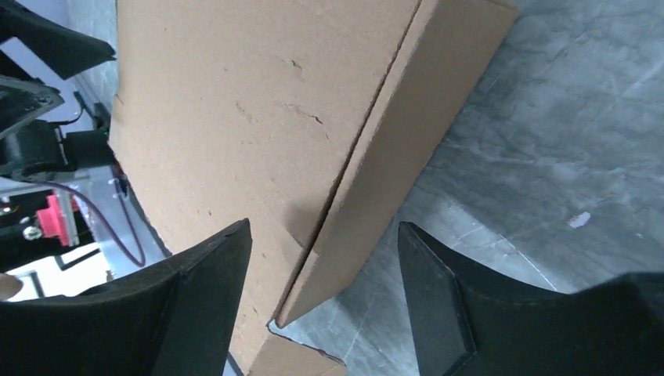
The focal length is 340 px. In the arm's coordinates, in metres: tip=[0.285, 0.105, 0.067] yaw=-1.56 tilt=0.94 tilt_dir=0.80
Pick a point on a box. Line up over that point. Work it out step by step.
Box: at (289, 99)
Spot straight below the gripper: (325, 229)
Error right in the image: about -0.014 m
Error up in the image: about 0.055 m
Image right, in the arm's axes = (cos(yaw), sin(yaw)) = (cos(-1.56), sin(-1.56)) = (0.011, -1.000)
Image up, in the arm's axes = (-sin(yaw), cos(yaw)) = (1.000, 0.011)
Move = error right * image right + error up * image up = -0.014 * (0.011, -1.000) + 0.055 * (1.000, 0.011) = (0.055, 0.015) m
Goal = tip + move = (0.285, 0.105) + (0.055, 0.015) = (0.340, 0.120) m
Length of the move = sqrt(0.055^2 + 0.015^2) = 0.057 m
Lined up before moving (within 0.02 m)? 0.057 >= 0.02, so no
